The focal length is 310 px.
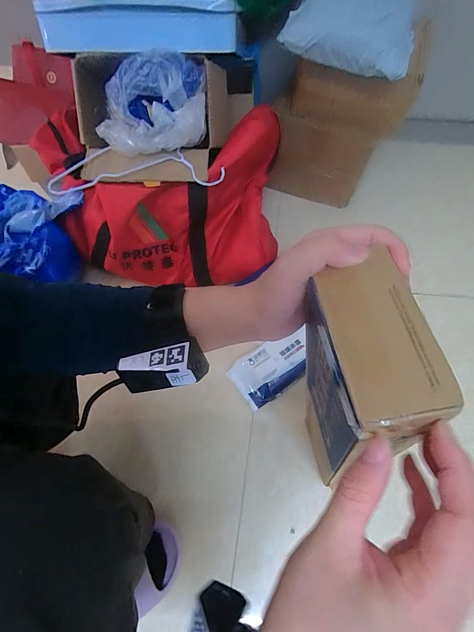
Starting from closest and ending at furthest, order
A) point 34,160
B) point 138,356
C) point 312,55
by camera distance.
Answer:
point 138,356
point 312,55
point 34,160

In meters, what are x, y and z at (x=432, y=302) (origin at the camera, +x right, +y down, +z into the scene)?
(0.433, -0.028, 0.672)

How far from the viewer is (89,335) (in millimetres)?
292

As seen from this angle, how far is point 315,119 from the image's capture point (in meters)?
0.66

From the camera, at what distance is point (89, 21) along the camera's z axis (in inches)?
21.88

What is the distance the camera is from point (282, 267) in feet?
0.71

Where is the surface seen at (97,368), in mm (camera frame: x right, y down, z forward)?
(-131, 51, 306)

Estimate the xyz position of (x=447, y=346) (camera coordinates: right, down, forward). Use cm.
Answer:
(44.7, 6.8, 63.8)

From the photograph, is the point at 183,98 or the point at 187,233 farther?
the point at 187,233

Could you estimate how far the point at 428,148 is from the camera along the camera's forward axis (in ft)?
2.81

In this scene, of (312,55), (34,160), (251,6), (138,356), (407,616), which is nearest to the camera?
(407,616)

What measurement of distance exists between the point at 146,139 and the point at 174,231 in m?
0.17

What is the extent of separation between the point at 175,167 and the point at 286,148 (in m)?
0.32

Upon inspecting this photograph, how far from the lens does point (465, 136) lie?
0.83 metres

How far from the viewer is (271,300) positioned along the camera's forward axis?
229 millimetres

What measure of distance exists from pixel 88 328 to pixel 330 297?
21.4 centimetres

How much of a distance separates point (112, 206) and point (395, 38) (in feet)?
1.79

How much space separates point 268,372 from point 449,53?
2.645 ft

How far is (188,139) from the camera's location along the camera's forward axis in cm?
55.0

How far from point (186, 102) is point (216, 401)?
52.6 centimetres

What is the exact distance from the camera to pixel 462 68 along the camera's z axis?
72.1cm

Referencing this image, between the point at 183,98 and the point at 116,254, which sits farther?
the point at 116,254
